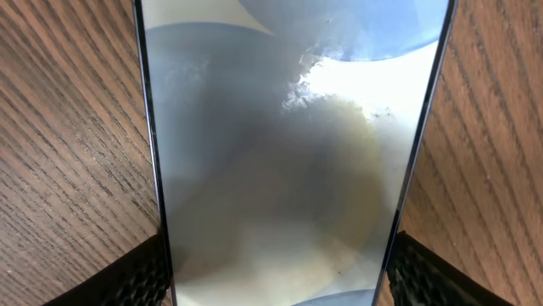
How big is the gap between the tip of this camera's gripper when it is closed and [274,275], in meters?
0.012

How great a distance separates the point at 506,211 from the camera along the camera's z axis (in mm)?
101

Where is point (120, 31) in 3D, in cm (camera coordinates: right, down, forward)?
(-3.9, -3.2, 7.1)

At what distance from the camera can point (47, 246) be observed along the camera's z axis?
0.305 ft

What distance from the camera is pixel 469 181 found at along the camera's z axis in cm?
9.5

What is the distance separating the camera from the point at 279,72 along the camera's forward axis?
0.245 feet

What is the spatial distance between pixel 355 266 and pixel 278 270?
28mm

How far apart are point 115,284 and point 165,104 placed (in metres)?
0.048

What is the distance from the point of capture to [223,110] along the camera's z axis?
78mm

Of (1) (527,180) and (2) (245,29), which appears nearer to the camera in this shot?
(2) (245,29)

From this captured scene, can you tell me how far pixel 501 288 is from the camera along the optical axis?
11.7 centimetres

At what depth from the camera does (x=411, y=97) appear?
79 mm

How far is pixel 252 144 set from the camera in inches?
3.23

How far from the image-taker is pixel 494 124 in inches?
3.46

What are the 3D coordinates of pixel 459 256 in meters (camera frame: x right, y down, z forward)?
(0.074, 0.041, 0.108)

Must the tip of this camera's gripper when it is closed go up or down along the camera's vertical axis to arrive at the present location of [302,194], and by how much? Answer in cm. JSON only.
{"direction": "up", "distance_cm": 2.1}

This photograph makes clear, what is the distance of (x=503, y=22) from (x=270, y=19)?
65mm

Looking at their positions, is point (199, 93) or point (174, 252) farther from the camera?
point (174, 252)

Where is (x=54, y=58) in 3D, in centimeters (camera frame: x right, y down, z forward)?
(-5.7, -2.5, 7.2)

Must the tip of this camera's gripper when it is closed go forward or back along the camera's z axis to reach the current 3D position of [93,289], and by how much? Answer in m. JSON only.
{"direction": "back", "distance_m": 0.034}

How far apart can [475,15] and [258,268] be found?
0.102m

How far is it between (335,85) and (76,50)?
69mm

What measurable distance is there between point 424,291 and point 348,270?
0.034 metres

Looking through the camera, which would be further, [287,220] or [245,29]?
[287,220]

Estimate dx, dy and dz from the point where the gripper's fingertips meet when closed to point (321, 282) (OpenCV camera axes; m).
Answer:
(0.019, 0.014, 0.007)
